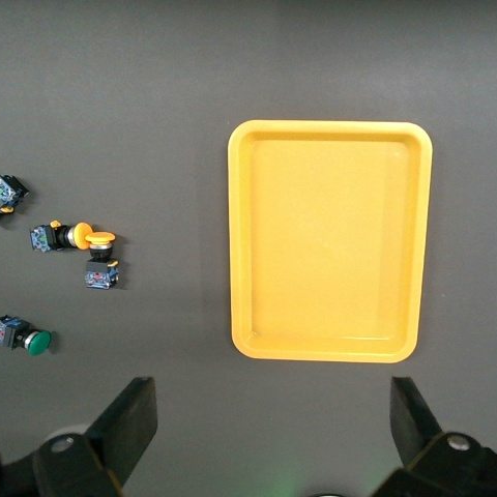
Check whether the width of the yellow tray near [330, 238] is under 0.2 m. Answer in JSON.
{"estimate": false}
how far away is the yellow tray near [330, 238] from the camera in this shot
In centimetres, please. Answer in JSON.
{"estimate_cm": 57.1}
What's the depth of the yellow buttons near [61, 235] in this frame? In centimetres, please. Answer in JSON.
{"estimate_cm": 57.0}
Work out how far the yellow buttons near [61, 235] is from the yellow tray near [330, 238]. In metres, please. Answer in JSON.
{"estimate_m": 0.385}
